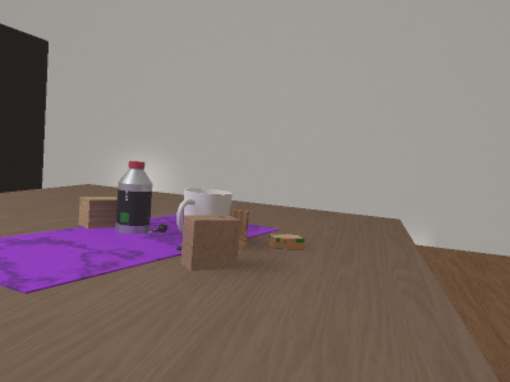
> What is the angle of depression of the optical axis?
5°
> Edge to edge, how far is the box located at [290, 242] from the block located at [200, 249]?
6.0 in
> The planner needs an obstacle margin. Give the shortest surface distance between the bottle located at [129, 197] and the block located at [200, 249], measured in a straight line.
8.3 in
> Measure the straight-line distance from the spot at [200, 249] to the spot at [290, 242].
9.9 in
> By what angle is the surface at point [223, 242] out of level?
90°
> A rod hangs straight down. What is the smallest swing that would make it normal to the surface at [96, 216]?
90°
